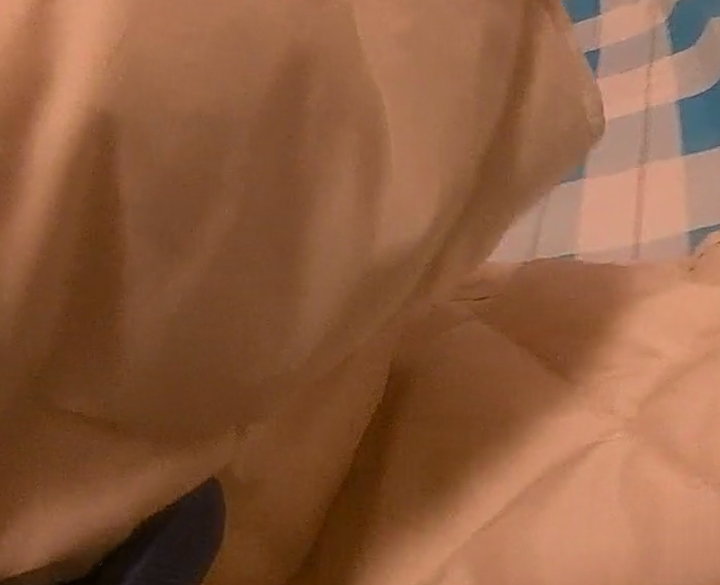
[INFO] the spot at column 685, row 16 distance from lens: 369 millimetres
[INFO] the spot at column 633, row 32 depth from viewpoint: 412 millimetres
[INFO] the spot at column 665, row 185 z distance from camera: 286 millimetres
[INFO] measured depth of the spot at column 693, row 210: 263 millimetres
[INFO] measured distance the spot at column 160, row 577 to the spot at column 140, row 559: 5 millimetres
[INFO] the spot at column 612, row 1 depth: 461 millimetres
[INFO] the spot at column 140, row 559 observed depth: 84 millimetres
